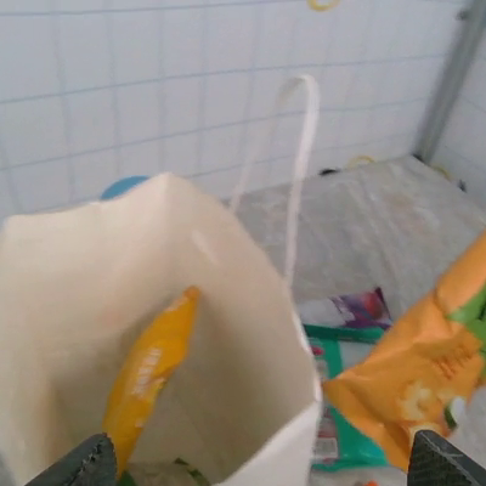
Horizontally in the photo, is the path from the orange chips packet @ x=464, y=337 to the yellow packet @ x=158, y=351 to the right or to the left?
Answer:
Left.
Is 8.7 centimeters forward too short, in the sense that the gripper's fingertips would stop short of the yellow packet @ x=158, y=351?
Answer:
Yes.
